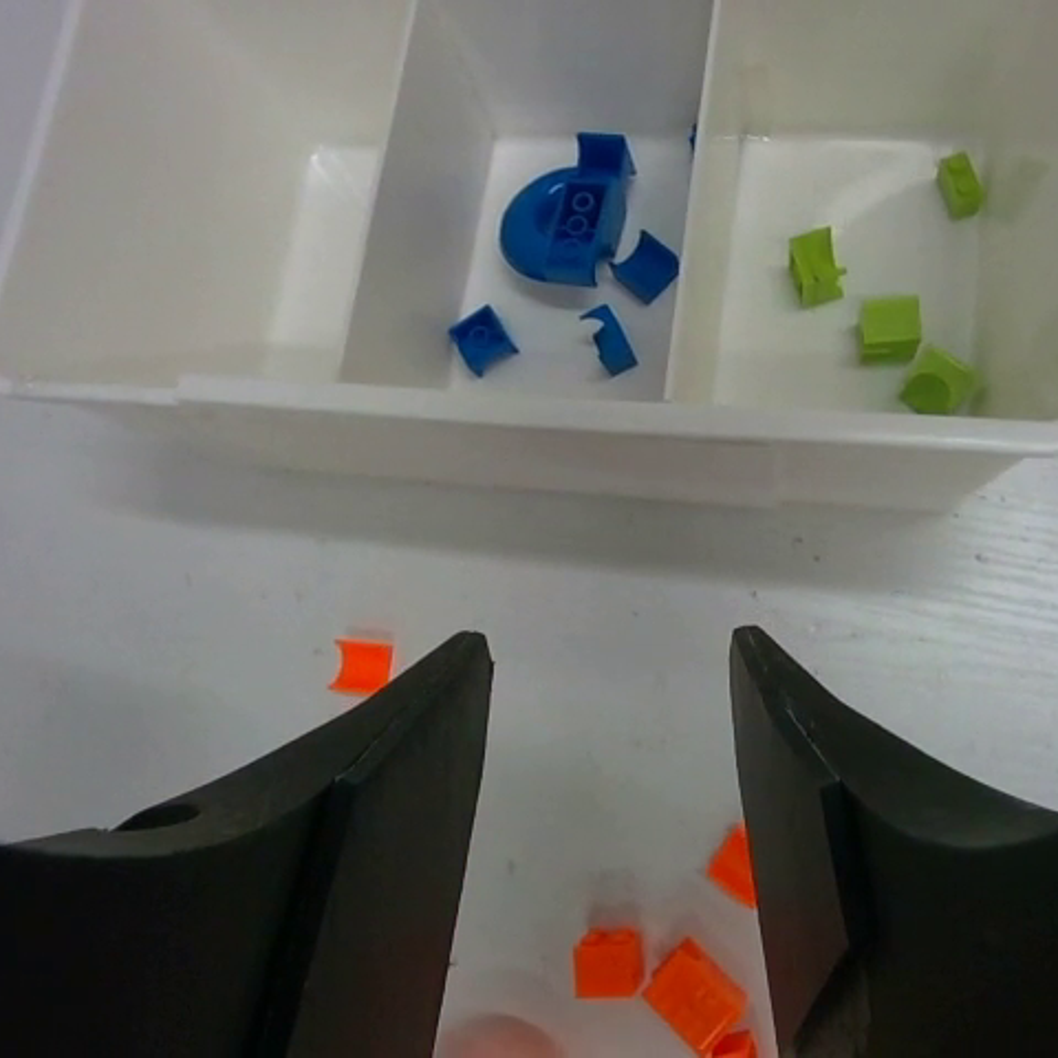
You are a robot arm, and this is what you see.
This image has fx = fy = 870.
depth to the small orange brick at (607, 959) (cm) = 23.1
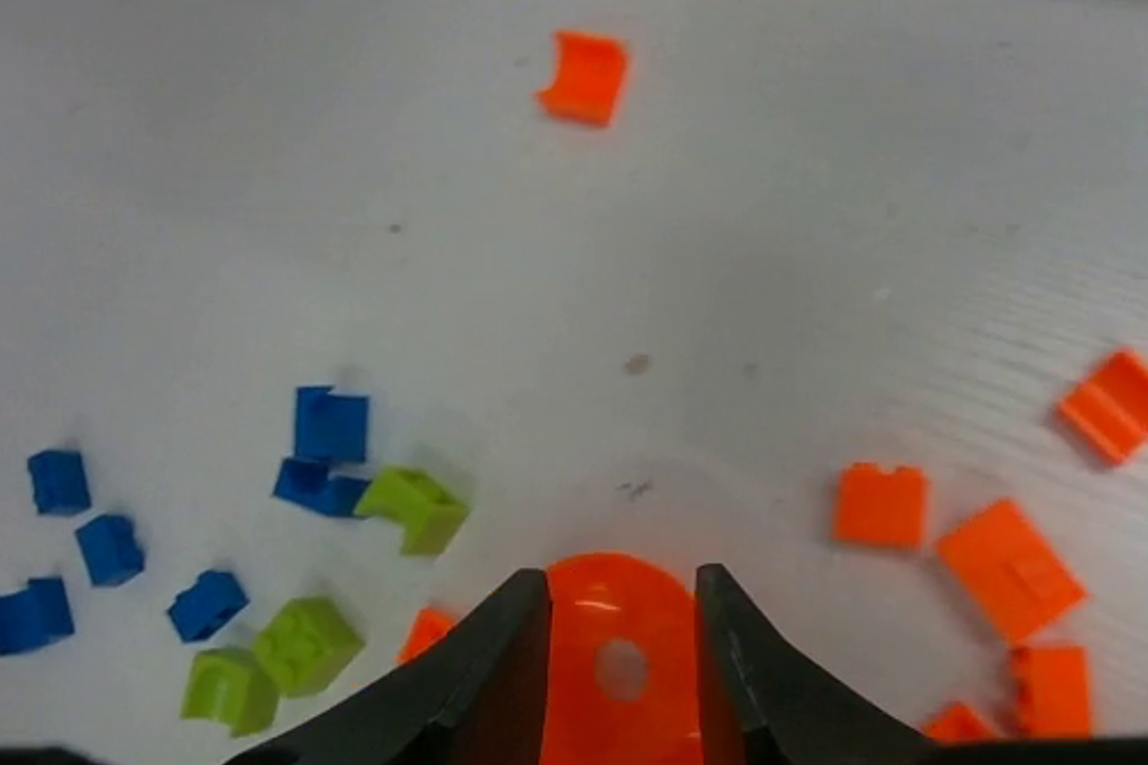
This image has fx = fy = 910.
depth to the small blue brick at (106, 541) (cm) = 22.2
